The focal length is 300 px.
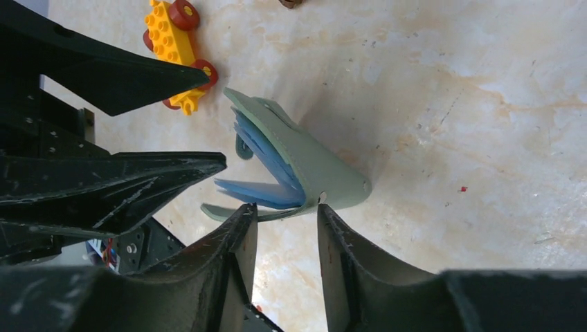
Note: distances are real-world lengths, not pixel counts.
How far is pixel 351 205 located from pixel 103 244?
16.73 inches

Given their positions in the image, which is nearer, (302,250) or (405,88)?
(405,88)

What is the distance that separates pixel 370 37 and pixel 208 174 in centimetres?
14.8

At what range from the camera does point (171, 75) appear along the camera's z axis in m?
0.189

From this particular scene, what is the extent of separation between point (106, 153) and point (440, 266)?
0.240 meters

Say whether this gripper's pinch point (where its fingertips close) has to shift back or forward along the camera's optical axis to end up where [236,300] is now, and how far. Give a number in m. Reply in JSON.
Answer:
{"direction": "back", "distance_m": 0.062}

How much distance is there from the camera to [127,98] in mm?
199

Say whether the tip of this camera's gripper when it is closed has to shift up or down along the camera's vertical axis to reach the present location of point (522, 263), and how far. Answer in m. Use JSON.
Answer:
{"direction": "down", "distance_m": 0.038}

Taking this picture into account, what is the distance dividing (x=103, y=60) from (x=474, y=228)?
247 millimetres

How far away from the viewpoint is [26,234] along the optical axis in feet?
1.048

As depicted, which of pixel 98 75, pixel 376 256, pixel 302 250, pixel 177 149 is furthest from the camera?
pixel 177 149

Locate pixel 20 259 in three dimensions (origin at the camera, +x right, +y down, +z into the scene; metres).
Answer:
(-0.294, 0.099, 0.319)

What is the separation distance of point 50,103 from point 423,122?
0.792 feet

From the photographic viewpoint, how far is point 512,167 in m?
0.178

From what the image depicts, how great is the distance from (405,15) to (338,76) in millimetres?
60

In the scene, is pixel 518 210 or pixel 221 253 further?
pixel 518 210

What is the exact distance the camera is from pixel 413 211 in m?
0.211

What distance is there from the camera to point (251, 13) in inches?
10.45

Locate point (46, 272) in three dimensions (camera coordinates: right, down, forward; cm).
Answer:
(-2.8, 1.2, 3.3)

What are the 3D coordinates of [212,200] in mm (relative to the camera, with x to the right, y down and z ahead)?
(-87, 35, 318)

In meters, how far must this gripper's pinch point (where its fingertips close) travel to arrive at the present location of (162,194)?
0.084

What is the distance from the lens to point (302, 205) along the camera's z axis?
14.8 centimetres

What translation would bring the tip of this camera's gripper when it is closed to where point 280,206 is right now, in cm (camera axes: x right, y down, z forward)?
(-0.3, -0.1, 0.2)

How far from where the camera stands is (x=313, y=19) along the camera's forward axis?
0.235 meters

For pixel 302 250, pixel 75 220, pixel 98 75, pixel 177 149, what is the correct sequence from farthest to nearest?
pixel 177 149, pixel 302 250, pixel 98 75, pixel 75 220

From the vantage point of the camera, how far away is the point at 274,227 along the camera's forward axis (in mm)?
279
